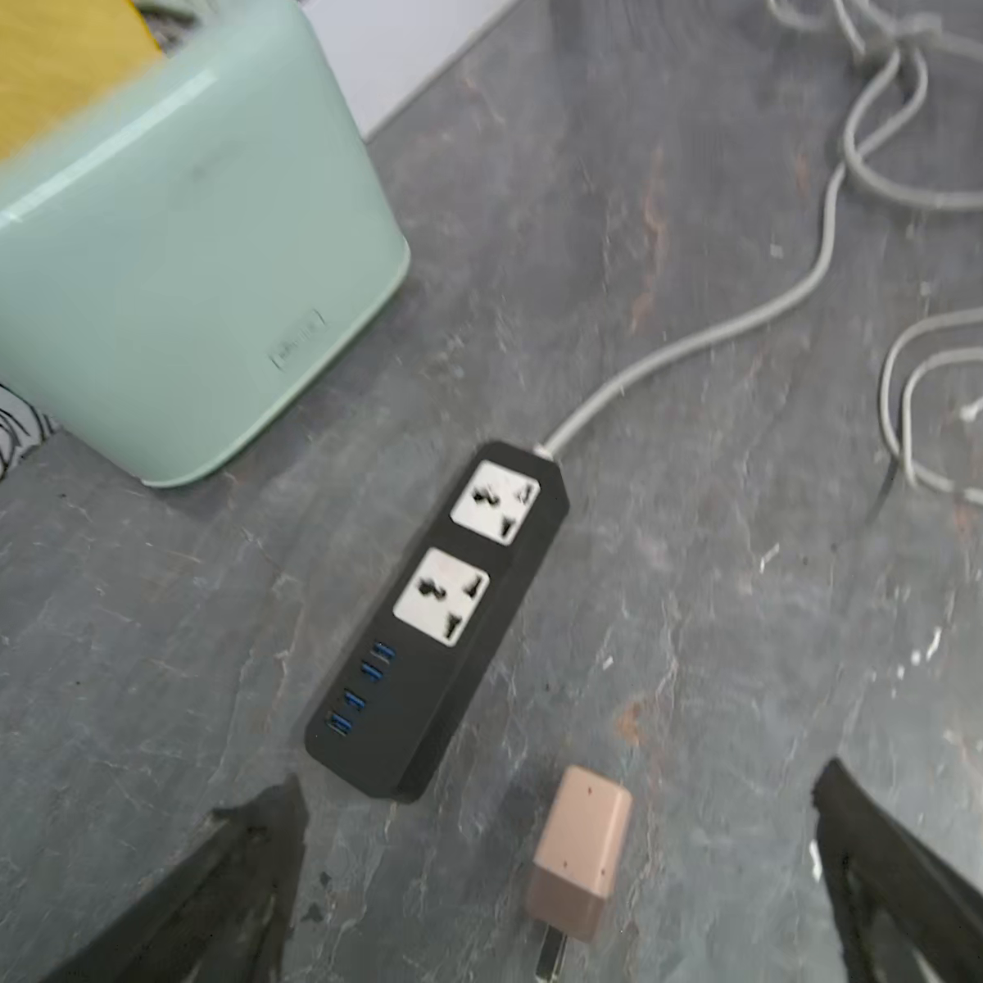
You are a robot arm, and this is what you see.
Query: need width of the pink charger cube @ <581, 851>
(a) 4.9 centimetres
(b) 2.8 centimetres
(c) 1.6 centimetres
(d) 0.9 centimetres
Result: (b)
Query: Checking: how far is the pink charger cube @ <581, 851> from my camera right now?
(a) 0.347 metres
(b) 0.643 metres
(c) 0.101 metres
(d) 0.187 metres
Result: (d)
